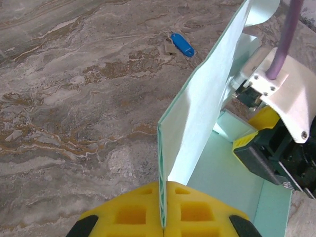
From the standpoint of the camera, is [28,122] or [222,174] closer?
[28,122]

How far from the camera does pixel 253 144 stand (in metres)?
0.19

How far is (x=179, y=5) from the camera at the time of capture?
1.254ft

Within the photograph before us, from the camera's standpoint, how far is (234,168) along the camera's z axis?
0.872 ft

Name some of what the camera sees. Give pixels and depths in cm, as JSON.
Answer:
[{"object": "tabletop", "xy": [67, 95], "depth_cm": 24.9}]

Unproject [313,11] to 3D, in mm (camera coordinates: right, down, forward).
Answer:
(394, -274, 518)

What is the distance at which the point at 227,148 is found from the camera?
0.902 ft

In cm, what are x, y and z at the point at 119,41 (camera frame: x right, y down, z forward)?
(-5.7, -11.3, 30.5)

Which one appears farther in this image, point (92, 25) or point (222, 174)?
point (92, 25)

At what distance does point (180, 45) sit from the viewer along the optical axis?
1.090 feet

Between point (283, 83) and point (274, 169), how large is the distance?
8.1 cm

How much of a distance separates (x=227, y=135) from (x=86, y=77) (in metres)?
0.20

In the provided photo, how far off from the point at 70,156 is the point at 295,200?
0.944ft

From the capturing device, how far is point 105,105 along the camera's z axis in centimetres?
25.7

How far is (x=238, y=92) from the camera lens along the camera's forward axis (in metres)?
0.18

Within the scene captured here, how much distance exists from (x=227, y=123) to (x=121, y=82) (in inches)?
5.80

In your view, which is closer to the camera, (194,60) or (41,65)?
(41,65)

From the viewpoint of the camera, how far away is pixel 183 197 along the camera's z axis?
2.92 inches
